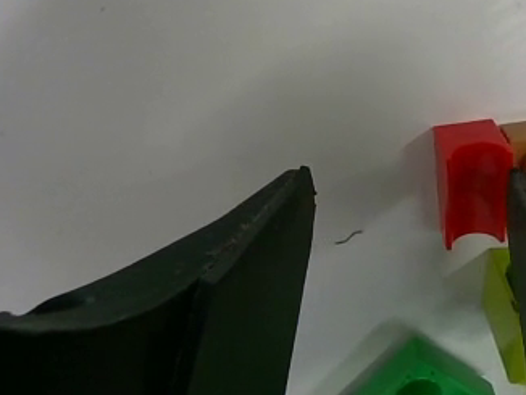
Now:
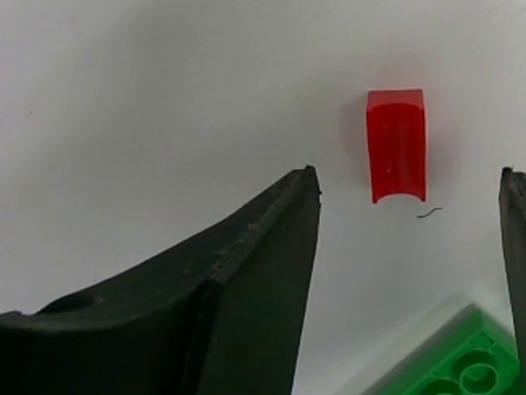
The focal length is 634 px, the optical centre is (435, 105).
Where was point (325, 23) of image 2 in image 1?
[196, 29]
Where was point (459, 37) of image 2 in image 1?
[363, 35]
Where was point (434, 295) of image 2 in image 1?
[365, 325]
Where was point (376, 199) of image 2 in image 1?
hidden
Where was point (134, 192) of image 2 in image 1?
out of view
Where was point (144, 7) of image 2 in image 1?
out of view
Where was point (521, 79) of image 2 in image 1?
[442, 78]
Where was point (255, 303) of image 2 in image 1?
on the gripper
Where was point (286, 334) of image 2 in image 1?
on the gripper
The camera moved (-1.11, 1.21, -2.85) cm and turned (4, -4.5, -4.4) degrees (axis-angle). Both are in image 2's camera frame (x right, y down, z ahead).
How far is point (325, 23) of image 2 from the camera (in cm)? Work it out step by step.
Same point in image 1: (196, 29)
Lens distortion: small
Corrected for the turn = (196, 29) rotated by (-4, 4.5, 4.4) degrees = (257, 59)
Shift in x = 257 - 325 = -68 px
Pixels from centre = 257 - 435 = -178 px
Depth = (focal length * move right - pixels from centre * move ahead) / shift = (634 * (-1.11) - (-178) * (-2.85)) / (-68) = (-703.74 - 507.3) / (-68) = -1211.04 / (-68) = 17.8 cm
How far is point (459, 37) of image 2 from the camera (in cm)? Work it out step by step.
Same point in image 1: (363, 35)
Lens distortion: small
Corrected for the turn = (363, 35) rotated by (-4, 4.5, 4.4) degrees = (417, 76)
Shift in x = 417 - 459 = -42 px
Pixels from centre = 417 - 435 = -18 px
Depth = (focal length * move right - pixels from centre * move ahead) / shift = (634 * (-1.11) - (-18) * (-2.85)) / (-42) = (-703.74 - 51.3) / (-42) = -755.04 / (-42) = 18.0 cm
